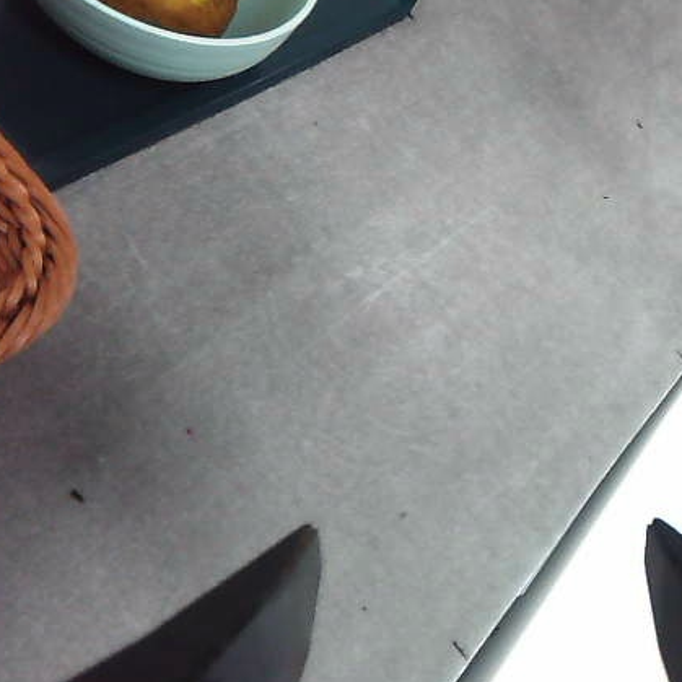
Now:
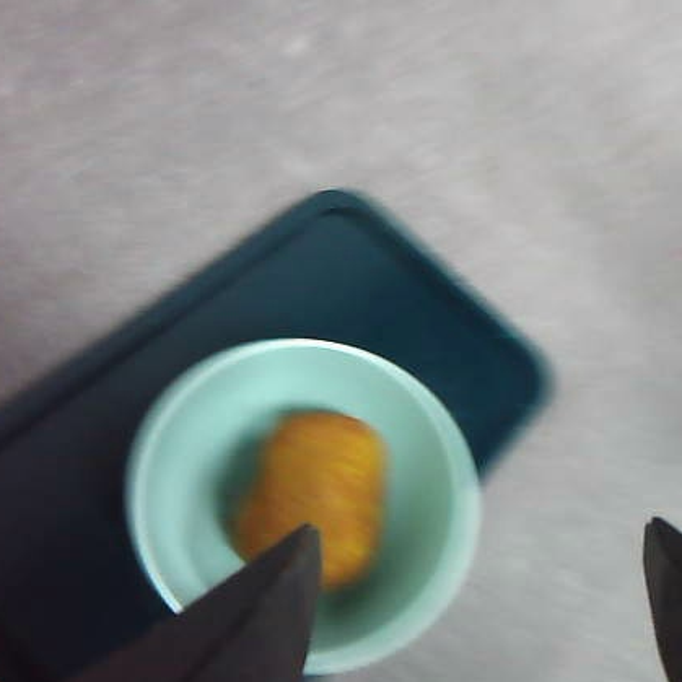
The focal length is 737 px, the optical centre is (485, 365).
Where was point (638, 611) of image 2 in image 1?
[465, 194]
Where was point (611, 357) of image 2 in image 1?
[474, 1]
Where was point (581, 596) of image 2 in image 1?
[414, 167]
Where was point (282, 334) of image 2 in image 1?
out of view
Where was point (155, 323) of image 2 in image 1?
out of view
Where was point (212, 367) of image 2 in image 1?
out of view
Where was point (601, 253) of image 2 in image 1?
out of view
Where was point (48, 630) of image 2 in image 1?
out of view
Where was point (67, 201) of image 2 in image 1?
out of view
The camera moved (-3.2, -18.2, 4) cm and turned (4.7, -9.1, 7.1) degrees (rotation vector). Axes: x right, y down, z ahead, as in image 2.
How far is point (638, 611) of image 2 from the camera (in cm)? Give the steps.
Match in image 1: (465, 194)
Lens distortion: small
Without the rotation = (465, 194) rotated by (-4.7, 9.1, -7.1) degrees = (565, 252)
Parallax in y = 252 - 611 = -359 px
Pixels from centre = 252 - 365 = -113 px
Depth = (focal length · move down - pixels from centre · move ahead) / parallax = (737 · (-18.2) - (-113) · 4) / (-359) = (-13413.4 - (-452)) / (-359) = -12961.4 / (-359) = 36.1 cm
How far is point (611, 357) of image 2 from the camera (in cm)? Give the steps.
Match in image 1: (474, 1)
Lens distortion: small
Without the rotation = (474, 1) rotated by (-4.7, 9.1, -7.1) degrees = (550, 68)
Parallax in y = 68 - 357 = -289 px
Pixels from centre = 68 - 365 = -297 px
Depth = (focal length · move down - pixels from centre · move ahead) / parallax = (737 · (-18.2) - (-297) · 4) / (-289) = (-13413.4 - (-1188)) / (-289) = -12225.4 / (-289) = 42.3 cm
